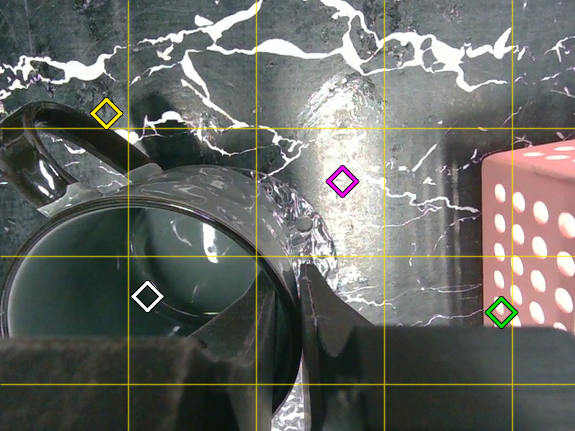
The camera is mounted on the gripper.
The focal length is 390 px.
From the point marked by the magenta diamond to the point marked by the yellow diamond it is 12 cm.
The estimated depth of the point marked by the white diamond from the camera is 18 cm.
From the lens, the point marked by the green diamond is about 19 cm away.
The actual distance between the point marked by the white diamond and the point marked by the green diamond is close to 17 cm.
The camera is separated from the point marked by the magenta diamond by 20 cm.
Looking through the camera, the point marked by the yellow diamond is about 19 cm away.
